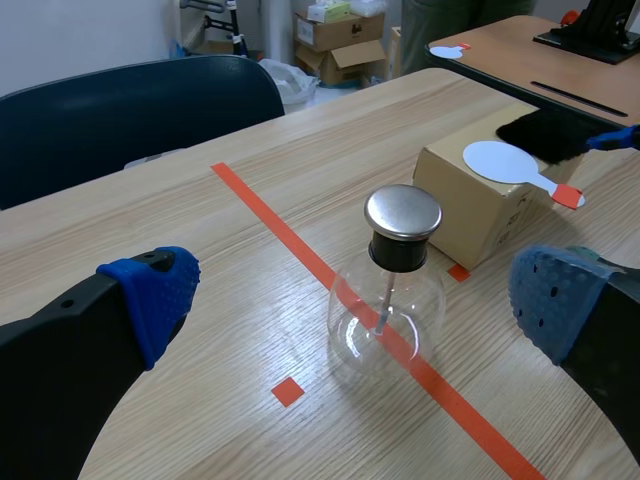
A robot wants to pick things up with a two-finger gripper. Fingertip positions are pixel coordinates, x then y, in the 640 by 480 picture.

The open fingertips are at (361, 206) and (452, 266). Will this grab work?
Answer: Yes

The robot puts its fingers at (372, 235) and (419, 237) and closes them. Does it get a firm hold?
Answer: No

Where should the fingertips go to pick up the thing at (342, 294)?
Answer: [[347, 251], [450, 251]]

